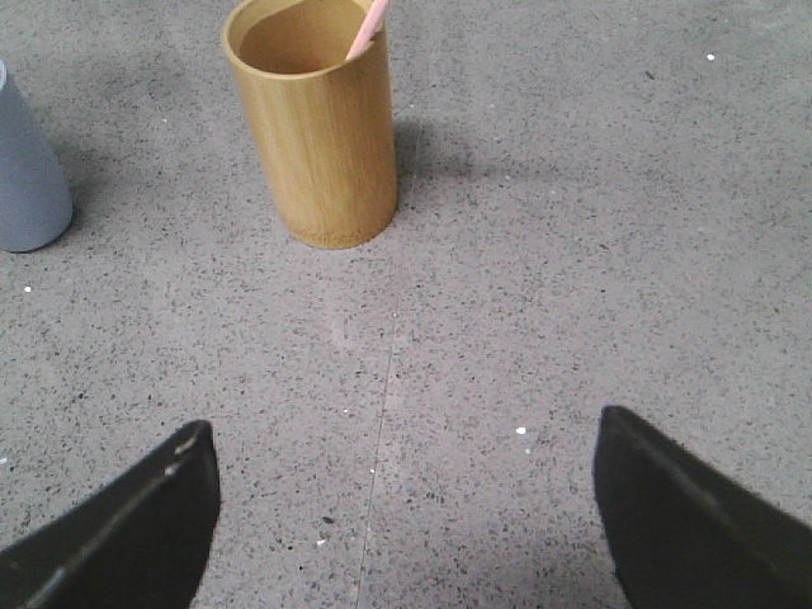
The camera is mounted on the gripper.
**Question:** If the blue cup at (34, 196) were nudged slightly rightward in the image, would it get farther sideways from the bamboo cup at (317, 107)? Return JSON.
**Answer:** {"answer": "no"}

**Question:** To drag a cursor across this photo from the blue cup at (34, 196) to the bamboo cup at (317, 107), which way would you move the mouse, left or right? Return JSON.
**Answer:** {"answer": "right"}

